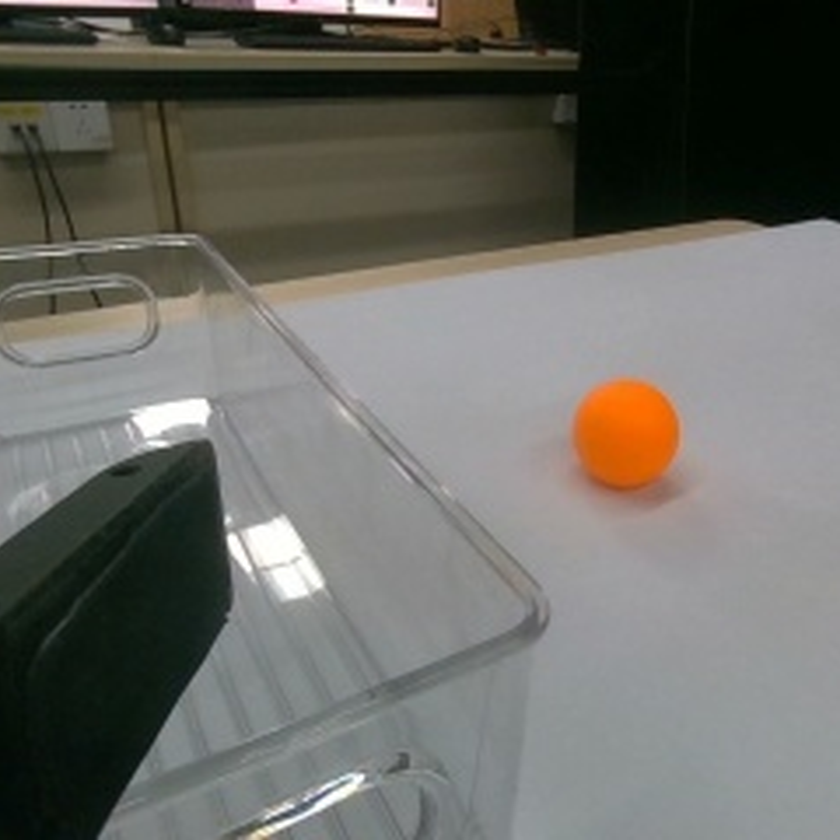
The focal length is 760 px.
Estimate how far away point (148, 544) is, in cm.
7.2
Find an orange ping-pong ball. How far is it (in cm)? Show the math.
Pixel: (628, 414)
Opposite edges: (626, 379), (626, 488)
Size in the image = 488 - 379 = 109 px
Real size ≈ 4.0 cm
Distance = focal length · real size / size in the image = 760 · 4.0 / 109 = 27.9 cm
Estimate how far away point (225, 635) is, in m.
0.21
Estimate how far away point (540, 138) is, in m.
1.77
